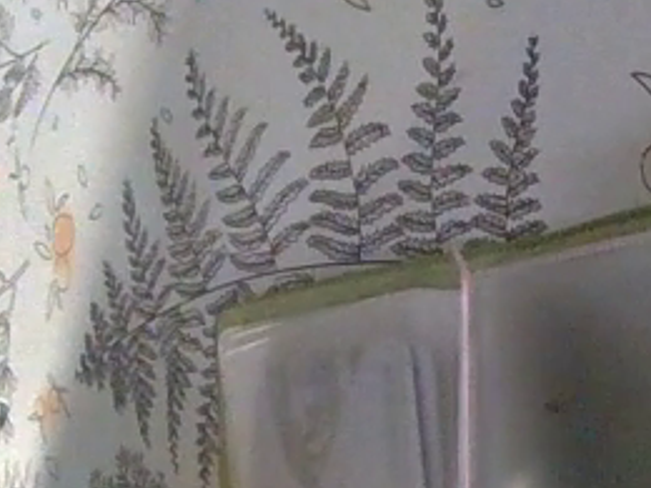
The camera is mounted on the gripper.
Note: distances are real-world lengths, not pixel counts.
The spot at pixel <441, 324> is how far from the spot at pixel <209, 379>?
7.6 centimeters
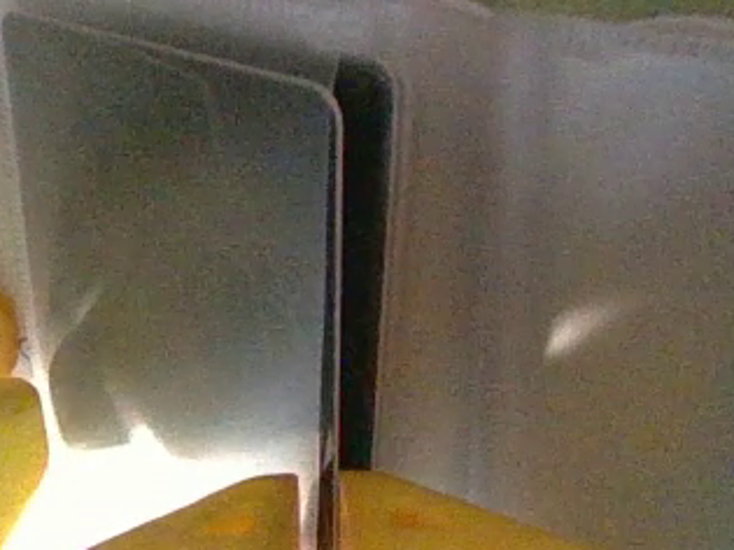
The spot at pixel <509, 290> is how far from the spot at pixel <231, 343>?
3.9 centimeters
